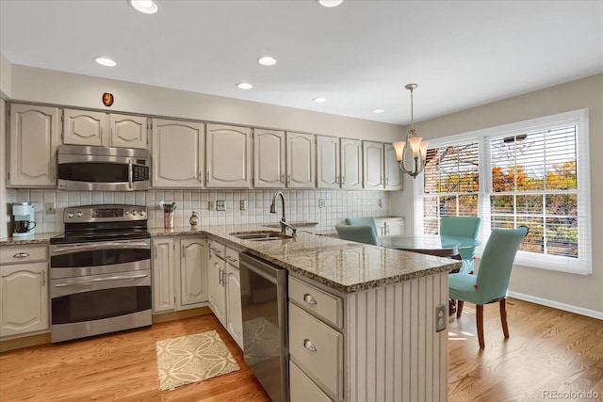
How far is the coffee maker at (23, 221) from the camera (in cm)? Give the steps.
Edge pixels: (23, 202), (23, 236)
Physical span: about 30.9 cm
Apparent span = 236 - 202 = 34 px
Focal length: about 310 px
Depth = focal length * physical span / apparent span = 310 * 30.9 / 34 = 281.7 cm
